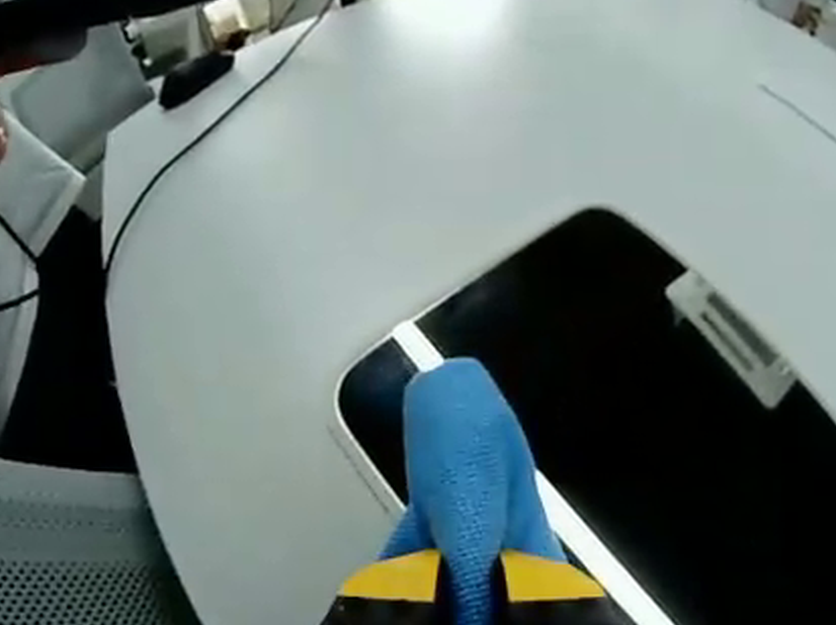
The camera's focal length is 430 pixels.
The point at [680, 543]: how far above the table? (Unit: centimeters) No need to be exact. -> 0
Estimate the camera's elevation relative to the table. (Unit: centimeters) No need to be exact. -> 15
